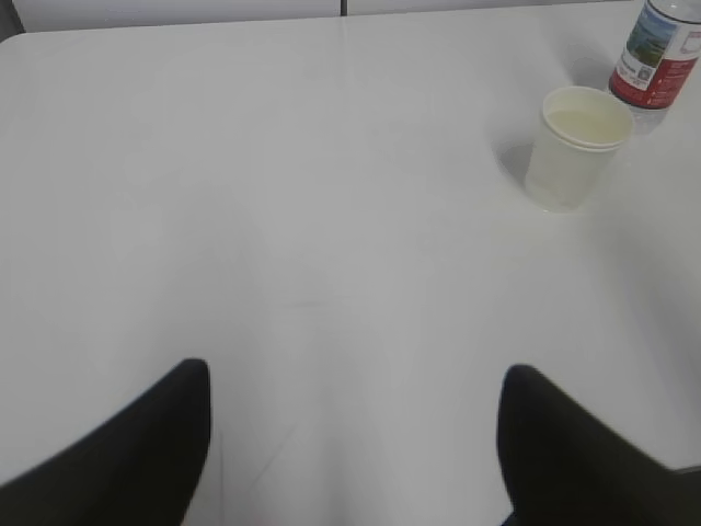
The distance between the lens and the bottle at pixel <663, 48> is 44.4 centimetres.
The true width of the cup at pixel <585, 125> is 6.0 centimetres.
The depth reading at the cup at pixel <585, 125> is 41.8 centimetres.
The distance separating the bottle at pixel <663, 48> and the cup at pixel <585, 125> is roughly 10.5 centimetres.
